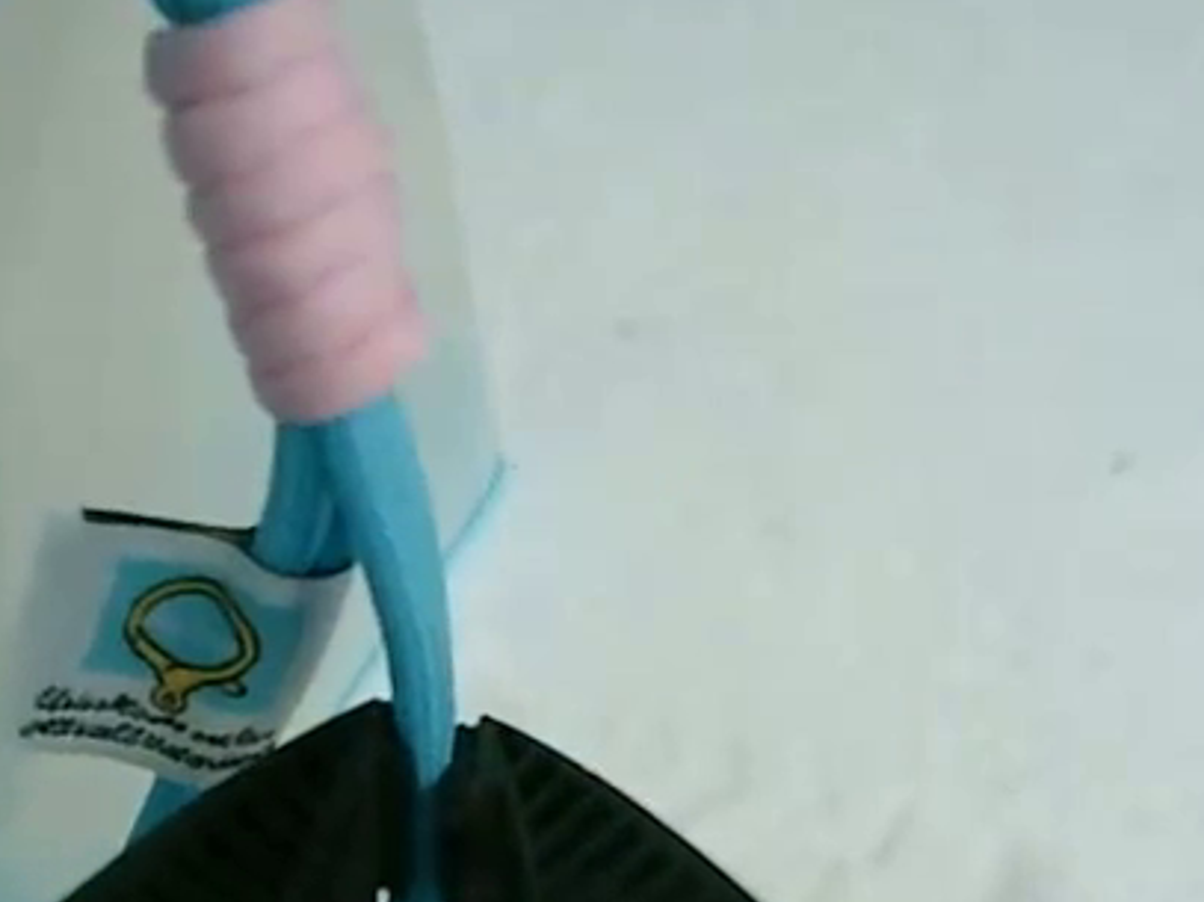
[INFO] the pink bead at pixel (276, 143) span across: 0.016 m
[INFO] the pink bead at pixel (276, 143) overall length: 0.031 m
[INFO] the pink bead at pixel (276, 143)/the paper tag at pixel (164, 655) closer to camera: the pink bead
